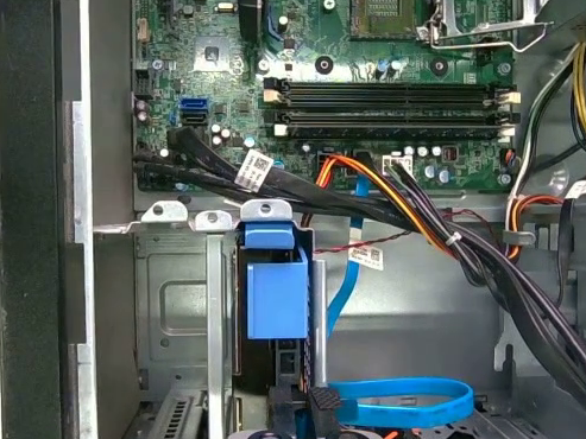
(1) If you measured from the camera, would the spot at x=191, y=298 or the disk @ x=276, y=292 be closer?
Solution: The disk @ x=276, y=292
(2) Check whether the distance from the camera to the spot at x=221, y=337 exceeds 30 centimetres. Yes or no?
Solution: No
